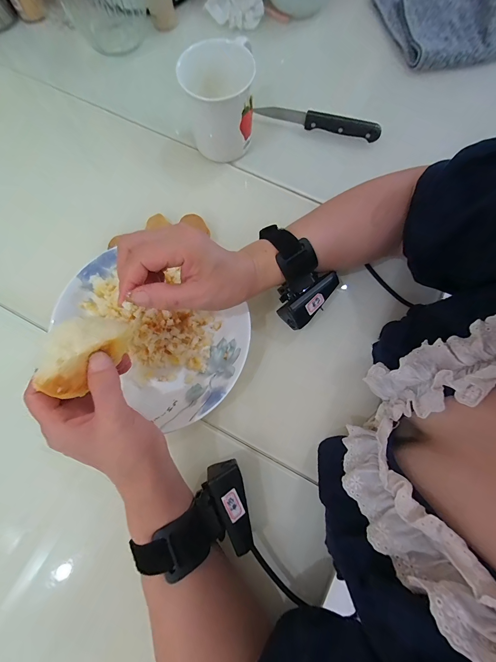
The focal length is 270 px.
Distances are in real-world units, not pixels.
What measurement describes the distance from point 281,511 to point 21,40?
0.797m

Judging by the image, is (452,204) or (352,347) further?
(352,347)

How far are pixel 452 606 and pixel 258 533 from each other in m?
0.176

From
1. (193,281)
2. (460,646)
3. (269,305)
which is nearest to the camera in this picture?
(460,646)

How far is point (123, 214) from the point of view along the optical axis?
18.04 inches

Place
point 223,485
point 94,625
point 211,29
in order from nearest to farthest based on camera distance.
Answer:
point 223,485 → point 211,29 → point 94,625

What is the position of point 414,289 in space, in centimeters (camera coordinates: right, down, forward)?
(19.8, -4.9, 32.5)

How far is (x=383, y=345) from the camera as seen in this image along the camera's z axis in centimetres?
25.0

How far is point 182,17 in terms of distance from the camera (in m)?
0.458

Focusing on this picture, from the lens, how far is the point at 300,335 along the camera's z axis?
312 millimetres

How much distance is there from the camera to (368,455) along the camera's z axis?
22.6cm

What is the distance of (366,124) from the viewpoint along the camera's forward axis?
1.137ft

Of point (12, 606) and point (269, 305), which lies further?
point (12, 606)

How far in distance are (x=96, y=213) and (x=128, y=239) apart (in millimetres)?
314

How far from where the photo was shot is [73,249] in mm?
461

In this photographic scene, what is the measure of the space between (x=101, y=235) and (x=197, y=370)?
33.1 cm

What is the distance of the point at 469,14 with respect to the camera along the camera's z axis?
0.382 m

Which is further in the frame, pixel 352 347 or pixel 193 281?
pixel 352 347

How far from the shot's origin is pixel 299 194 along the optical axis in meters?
0.357

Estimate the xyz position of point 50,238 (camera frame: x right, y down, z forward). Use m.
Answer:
(-0.321, -0.149, 0.444)

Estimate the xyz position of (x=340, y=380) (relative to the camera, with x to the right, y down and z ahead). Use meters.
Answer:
(0.103, 0.055, 0.304)

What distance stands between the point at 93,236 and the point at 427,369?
51.0cm

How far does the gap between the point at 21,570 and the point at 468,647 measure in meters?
0.869
